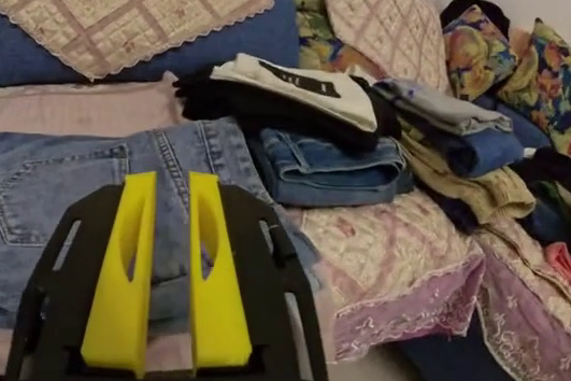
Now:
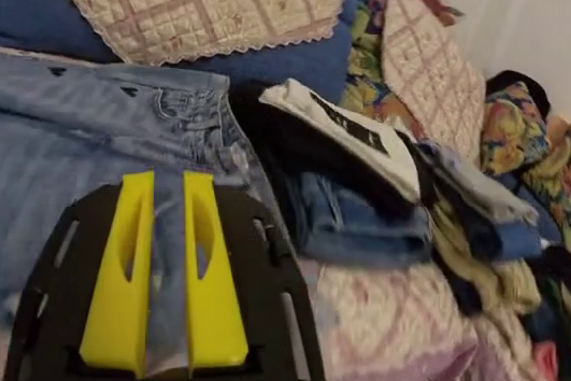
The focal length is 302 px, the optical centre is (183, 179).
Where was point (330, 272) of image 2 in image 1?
[312, 216]
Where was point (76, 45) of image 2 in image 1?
[39, 72]
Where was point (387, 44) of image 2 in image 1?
[331, 1]
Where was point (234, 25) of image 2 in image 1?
[179, 18]
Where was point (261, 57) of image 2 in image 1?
[211, 41]
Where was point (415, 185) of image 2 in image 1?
[371, 117]
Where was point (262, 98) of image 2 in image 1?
[213, 75]
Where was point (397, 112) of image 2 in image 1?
[355, 62]
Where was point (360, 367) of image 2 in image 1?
[366, 300]
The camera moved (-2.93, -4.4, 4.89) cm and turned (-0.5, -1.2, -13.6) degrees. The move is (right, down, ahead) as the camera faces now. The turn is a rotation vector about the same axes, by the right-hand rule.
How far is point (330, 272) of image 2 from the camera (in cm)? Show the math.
Match in image 1: (312, 216)
Lens distortion: too large to triangulate
Estimated depth ≈ 48.3 cm
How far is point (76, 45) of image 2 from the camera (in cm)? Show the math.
Match in image 1: (39, 72)
Lens distortion: too large to triangulate
Estimated depth ≈ 84.5 cm
